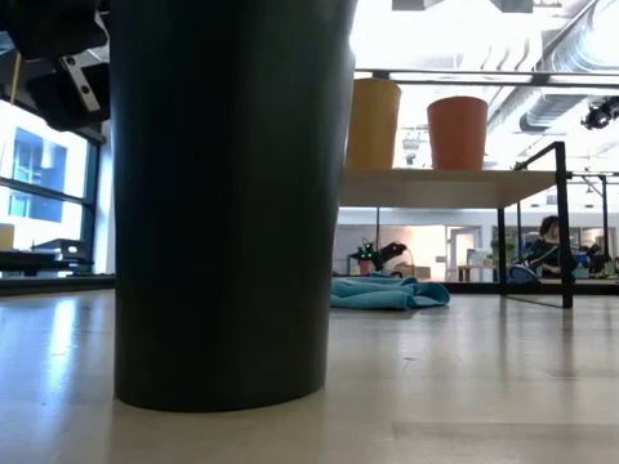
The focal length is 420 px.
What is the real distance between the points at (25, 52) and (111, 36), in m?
0.089
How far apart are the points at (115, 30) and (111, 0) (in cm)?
2.2
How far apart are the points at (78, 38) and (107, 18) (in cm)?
7.8
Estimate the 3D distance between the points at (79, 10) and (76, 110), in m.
0.072
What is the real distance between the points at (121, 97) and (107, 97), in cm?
1.2
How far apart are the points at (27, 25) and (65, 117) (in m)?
0.059
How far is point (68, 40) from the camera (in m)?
0.287
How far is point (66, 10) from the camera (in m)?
0.268
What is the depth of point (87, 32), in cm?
29.6
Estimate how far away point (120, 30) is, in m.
0.349
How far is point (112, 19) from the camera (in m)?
0.344
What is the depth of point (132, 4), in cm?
34.2
